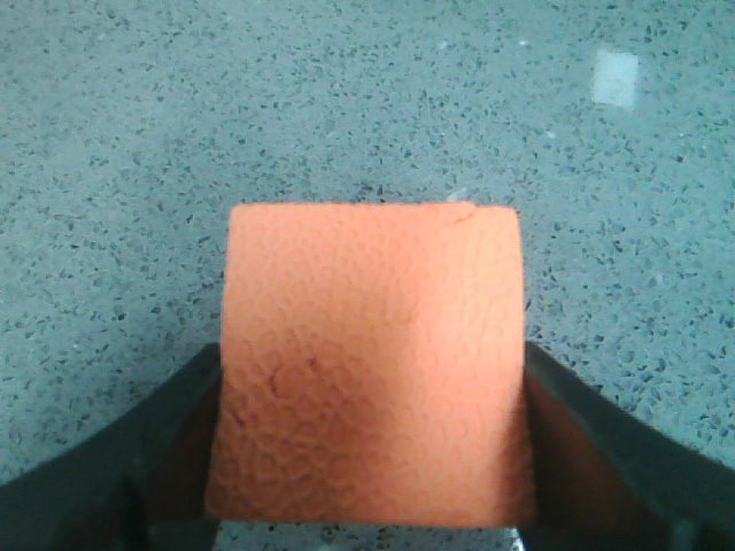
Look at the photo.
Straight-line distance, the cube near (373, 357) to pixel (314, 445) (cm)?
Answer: The cube near (373, 357) and pixel (314, 445) are 1.8 cm apart.
